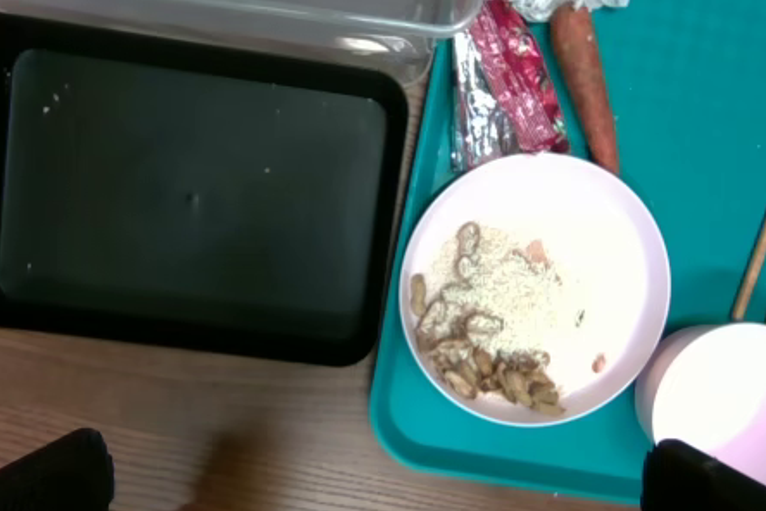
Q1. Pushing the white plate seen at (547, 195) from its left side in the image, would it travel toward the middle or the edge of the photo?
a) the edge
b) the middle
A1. a) the edge

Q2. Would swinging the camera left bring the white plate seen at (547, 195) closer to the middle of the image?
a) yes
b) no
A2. b) no

